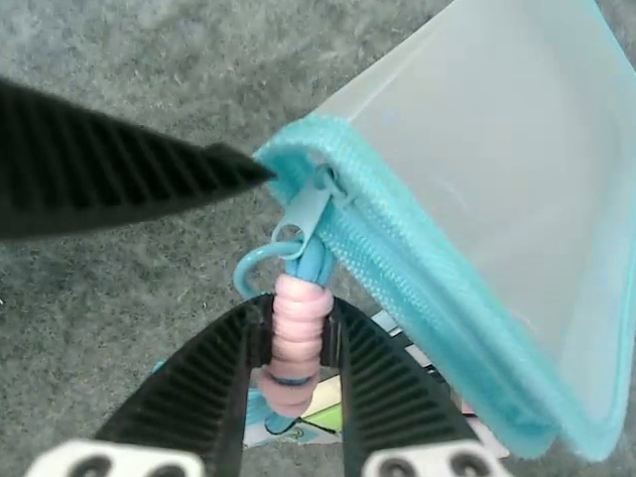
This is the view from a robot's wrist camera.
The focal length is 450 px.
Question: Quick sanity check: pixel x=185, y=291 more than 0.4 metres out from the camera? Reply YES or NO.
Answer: NO

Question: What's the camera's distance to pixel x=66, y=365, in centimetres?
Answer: About 21.3 centimetres

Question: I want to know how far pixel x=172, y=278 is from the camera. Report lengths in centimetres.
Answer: About 21.8 centimetres

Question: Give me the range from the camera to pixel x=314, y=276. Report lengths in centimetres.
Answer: About 11.7 centimetres

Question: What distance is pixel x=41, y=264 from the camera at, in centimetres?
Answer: About 21.2 centimetres

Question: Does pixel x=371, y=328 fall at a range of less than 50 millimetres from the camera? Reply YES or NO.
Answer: NO

